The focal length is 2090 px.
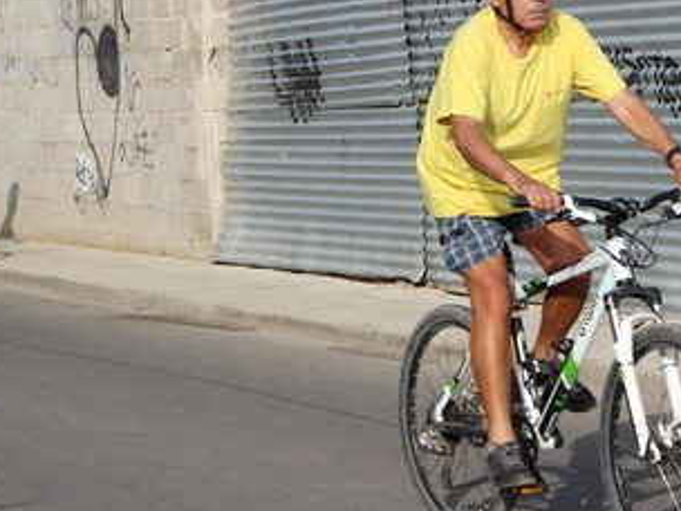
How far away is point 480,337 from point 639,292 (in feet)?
2.30

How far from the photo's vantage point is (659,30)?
12.0m

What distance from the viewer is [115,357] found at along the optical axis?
12611 mm

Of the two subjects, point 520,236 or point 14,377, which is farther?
point 14,377

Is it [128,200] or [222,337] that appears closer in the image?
[222,337]

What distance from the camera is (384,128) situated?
14.9 meters

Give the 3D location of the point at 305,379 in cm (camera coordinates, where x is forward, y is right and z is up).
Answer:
(1133, -19, -67)

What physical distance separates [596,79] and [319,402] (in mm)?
3965

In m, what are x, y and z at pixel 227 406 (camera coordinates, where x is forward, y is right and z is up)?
(10.54, -0.57, -0.76)

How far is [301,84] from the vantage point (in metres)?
15.9

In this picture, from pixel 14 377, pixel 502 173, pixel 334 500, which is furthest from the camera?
pixel 14 377

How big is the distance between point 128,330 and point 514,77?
744 centimetres

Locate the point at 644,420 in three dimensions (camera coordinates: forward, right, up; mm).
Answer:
(6406, 929, -504)

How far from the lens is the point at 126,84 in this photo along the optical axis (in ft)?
59.9

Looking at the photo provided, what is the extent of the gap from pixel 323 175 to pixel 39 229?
5.43 m

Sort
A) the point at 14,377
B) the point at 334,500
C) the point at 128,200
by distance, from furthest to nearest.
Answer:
the point at 128,200, the point at 14,377, the point at 334,500

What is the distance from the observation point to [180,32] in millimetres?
17284

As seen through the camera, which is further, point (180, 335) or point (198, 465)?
point (180, 335)

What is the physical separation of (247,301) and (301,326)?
1147 millimetres

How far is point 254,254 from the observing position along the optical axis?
651 inches

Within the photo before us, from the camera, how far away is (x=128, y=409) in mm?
10621

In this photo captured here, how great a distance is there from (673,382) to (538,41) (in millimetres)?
1307

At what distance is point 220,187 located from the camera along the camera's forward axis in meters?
17.1
